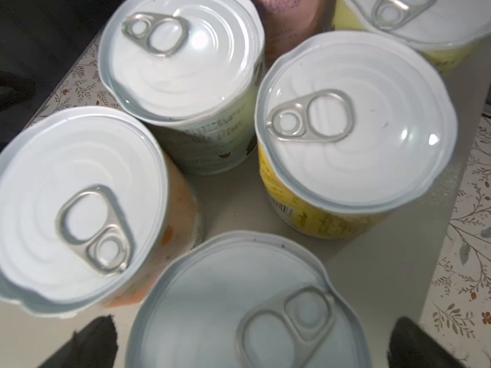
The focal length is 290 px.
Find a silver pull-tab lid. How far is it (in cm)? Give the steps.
Position in the image: (203, 364)
Edge pixels: (130, 332), (363, 332)
Apparent size = 363 - 130 = 233 px
Physical size ~ 7.3 cm
Depth = focal length * physical size / apparent size = 290 * 7.3 / 233 = 9.1 cm
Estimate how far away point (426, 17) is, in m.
0.13
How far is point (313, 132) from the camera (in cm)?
11.4
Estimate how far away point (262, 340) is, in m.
0.09
